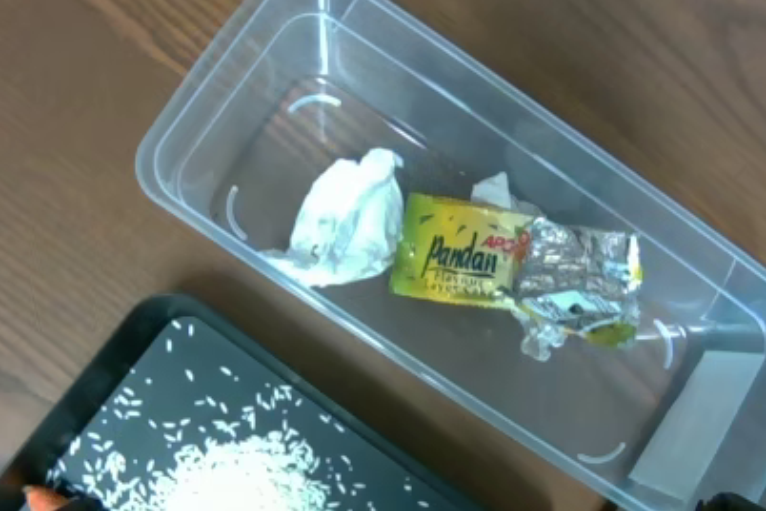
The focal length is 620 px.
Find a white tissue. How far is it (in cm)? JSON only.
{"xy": [347, 222], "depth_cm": 32.6}
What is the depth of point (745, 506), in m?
0.09
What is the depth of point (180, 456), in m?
0.34
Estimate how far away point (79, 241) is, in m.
0.34
